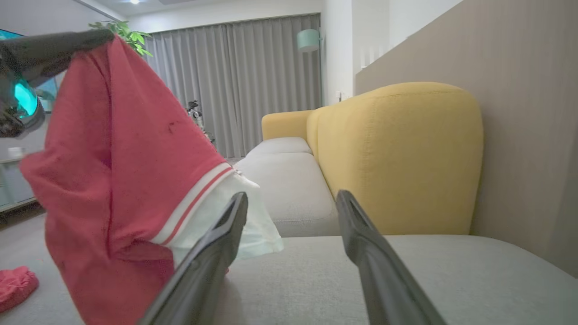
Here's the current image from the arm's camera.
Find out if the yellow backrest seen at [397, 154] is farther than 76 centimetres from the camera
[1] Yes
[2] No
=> [2]
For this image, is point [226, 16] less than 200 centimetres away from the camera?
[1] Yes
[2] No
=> [2]
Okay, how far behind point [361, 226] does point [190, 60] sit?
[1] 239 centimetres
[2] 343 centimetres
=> [2]
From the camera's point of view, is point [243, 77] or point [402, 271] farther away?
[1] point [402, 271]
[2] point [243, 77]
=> [2]
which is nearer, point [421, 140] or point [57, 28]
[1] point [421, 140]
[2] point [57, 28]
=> [1]
